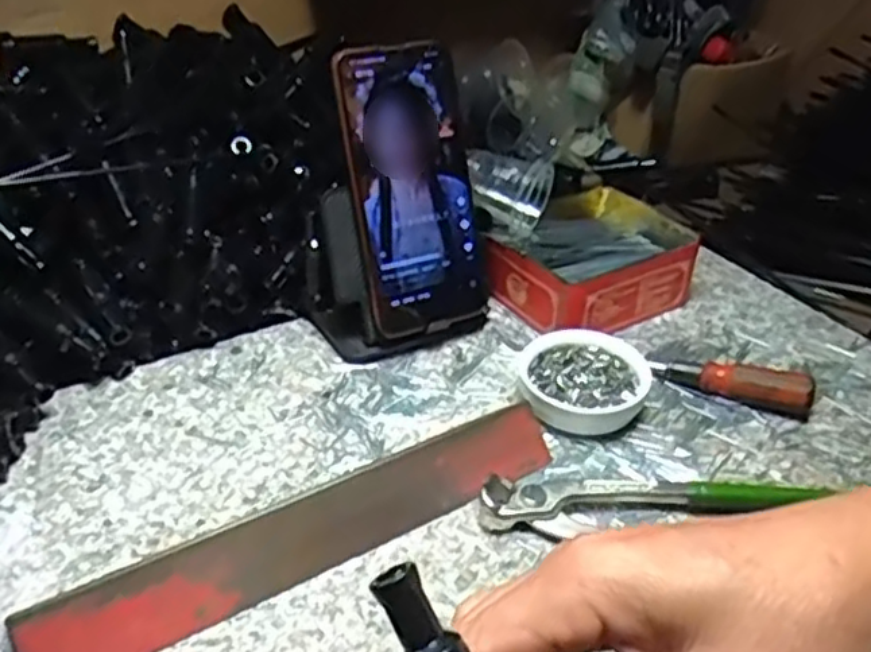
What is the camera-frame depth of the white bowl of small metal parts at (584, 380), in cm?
48.5
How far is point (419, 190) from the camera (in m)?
0.504
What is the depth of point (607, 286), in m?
0.561
